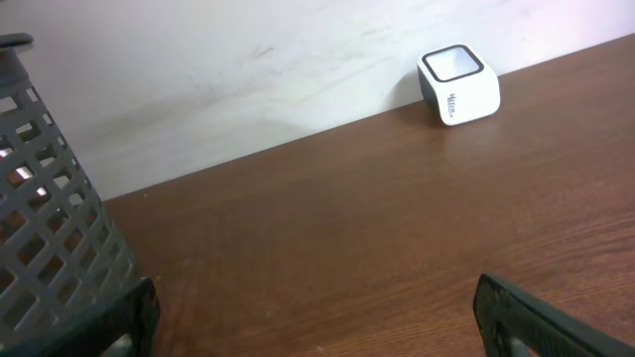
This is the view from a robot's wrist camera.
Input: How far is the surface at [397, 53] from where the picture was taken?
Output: 57.2 centimeters.
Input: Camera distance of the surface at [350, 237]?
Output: The depth is 36.0 centimeters.
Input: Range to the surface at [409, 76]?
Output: Approximately 59.6 centimeters.
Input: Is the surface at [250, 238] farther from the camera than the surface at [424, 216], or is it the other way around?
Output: The surface at [250, 238], it's more distant.
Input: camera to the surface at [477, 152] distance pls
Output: 42.4 centimeters from the camera.
